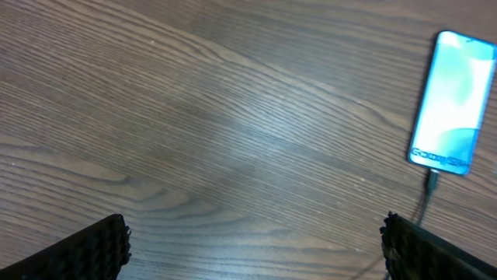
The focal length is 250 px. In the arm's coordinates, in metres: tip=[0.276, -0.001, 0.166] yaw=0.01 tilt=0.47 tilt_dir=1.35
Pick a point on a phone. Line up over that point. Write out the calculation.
Phone: pixel (447, 125)
Going straight down, the gripper lands at: (228, 172)
Error right in the picture ≈ 0.250 m
Error up in the picture ≈ 0.054 m
Picture right, in the arm's axes = (cos(yaw), sin(yaw)) = (cos(0.01), sin(0.01)) = (1.000, 0.010)
Picture up, in the arm's axes = (-sin(yaw), cos(yaw)) = (-0.010, 1.000)
Move = error right × picture right + error up × picture up = 0.250 × (1.000, 0.010) + 0.054 × (-0.010, 1.000) = (0.249, 0.057) m
Target = tip + move = (0.276, -0.001) + (0.249, 0.057) = (0.525, 0.056) m
Length of the move = √(0.249² + 0.057²) = 0.255 m
Lined up to begin with (within 0.02 m)? 0.255 ≥ 0.02, so no
